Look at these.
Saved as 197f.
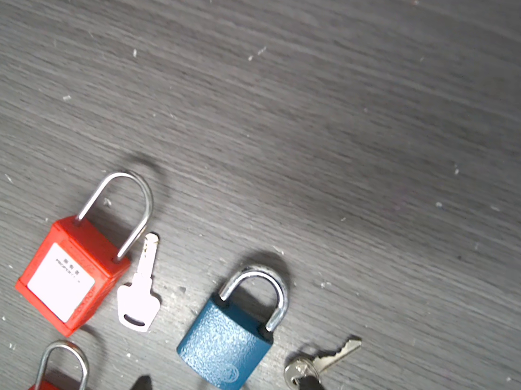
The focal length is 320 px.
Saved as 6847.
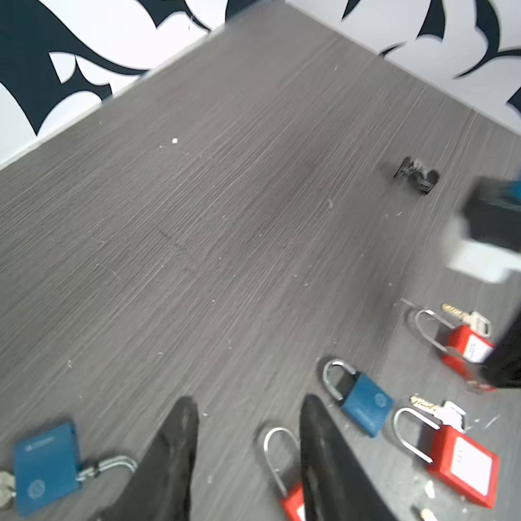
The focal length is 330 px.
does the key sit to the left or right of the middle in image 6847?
Right.
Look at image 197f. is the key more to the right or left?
Left.
